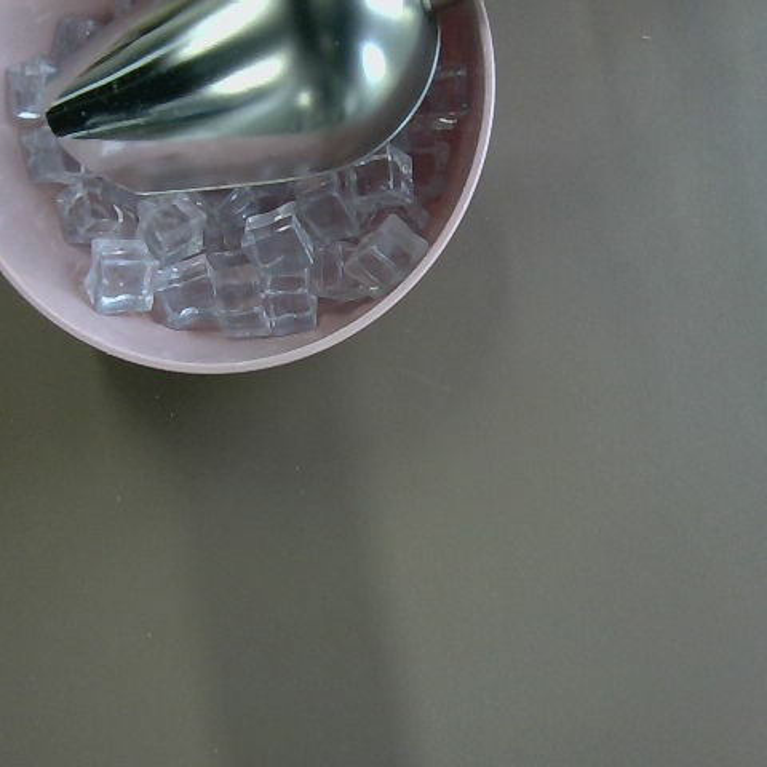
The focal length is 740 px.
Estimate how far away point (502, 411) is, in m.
0.355
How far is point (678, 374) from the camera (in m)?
0.350
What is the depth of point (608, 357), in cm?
35.2
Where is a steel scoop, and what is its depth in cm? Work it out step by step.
Location: (195, 95)
Edge pixels: (50, 95), (422, 95)
Span in pixels = 422 - 50 = 372 px
Physical span ≈ 14.7 cm
Depth = focal length * physical span / span in pixels = 740 * 14.7 / 372 = 29.2 cm
